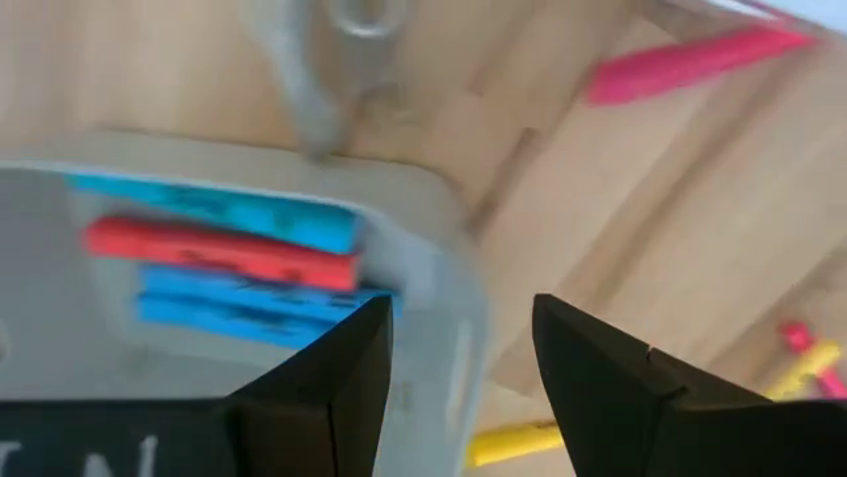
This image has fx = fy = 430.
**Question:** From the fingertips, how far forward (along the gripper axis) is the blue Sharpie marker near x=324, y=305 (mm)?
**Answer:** Looks like 75 millimetres.

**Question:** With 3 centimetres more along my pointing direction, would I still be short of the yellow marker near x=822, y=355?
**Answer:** yes

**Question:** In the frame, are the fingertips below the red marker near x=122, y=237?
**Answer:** Yes.

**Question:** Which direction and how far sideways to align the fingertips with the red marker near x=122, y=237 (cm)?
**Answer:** Probably 14.1 centimetres to the left.

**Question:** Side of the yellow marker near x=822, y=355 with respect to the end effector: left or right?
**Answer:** Right, judging by the image.

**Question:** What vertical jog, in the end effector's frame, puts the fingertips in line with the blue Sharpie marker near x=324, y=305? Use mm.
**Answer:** You'd move 37 millimetres down.

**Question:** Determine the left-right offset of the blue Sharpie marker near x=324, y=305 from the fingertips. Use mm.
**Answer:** Just about 56 millimetres to the left.

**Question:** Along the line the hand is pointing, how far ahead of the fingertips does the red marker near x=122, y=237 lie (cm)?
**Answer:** 7.4 centimetres forward.

